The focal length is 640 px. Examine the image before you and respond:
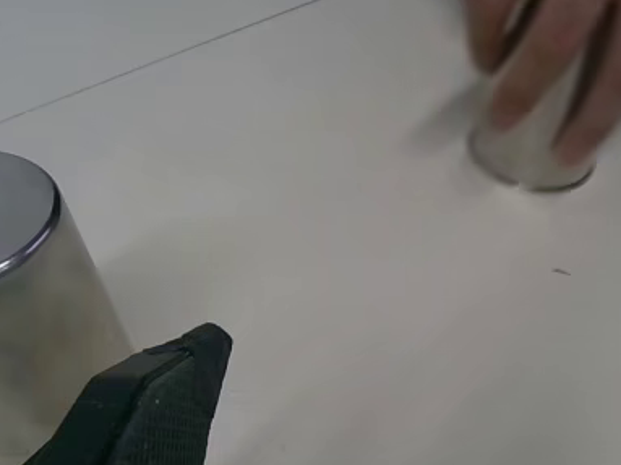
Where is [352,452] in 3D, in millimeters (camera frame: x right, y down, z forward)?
(12, 64, 180)

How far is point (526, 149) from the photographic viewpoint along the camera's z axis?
26.5 centimetres

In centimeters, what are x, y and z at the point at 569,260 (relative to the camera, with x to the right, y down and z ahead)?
(10.3, 1.1, 24.6)

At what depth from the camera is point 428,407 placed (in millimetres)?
191

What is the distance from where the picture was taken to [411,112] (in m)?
0.313

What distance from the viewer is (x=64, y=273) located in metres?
0.139

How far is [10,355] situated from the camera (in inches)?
5.40

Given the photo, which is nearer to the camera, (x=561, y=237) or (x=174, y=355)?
(x=174, y=355)

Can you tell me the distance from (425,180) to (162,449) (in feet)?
0.717

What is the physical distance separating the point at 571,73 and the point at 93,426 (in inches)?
9.06

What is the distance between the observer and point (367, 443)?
0.598 ft

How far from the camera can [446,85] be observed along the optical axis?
330mm

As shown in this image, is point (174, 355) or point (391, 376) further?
point (391, 376)

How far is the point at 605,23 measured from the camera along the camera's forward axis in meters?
0.229

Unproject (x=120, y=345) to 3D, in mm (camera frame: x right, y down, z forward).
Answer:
(-49, 30, 170)

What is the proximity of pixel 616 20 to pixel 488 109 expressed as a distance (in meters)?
0.054

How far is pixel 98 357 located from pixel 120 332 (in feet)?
0.047

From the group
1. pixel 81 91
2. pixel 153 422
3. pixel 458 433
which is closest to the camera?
pixel 153 422

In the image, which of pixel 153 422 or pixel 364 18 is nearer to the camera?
pixel 153 422

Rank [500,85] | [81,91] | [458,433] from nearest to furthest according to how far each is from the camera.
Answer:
[458,433] → [500,85] → [81,91]

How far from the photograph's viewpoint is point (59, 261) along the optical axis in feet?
0.450

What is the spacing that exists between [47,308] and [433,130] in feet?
0.691

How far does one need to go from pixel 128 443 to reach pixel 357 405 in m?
0.134
